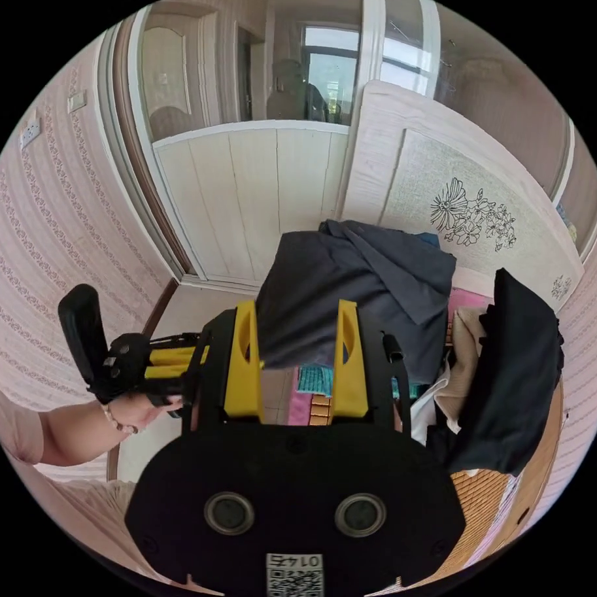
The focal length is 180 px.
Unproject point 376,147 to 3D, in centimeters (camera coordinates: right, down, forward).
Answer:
(18.1, -35.1, 31.8)

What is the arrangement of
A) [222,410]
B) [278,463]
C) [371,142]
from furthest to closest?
1. [371,142]
2. [222,410]
3. [278,463]

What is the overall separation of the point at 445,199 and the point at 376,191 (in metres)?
0.202

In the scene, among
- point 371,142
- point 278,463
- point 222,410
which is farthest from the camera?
point 371,142

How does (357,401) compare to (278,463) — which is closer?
(278,463)

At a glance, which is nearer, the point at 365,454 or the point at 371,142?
the point at 365,454

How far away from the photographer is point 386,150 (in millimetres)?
315

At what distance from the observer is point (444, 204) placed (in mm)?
372

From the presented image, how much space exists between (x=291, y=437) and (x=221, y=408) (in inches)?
1.19

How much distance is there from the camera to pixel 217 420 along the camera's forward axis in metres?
0.053

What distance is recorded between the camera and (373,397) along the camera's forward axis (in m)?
0.061

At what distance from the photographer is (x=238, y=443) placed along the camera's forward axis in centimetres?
4.2

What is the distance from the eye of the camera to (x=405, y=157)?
31.4 cm

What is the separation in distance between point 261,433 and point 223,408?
22 mm

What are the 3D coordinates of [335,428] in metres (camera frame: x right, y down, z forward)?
(0.011, 0.040, 0.047)

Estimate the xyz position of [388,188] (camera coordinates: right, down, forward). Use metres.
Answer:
(0.233, -0.285, 0.392)

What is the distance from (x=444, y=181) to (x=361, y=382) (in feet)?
1.795

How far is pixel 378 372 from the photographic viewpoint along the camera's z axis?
70 mm

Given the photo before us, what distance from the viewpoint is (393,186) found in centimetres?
38.3

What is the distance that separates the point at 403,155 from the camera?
0.312 metres

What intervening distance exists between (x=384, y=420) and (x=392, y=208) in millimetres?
531
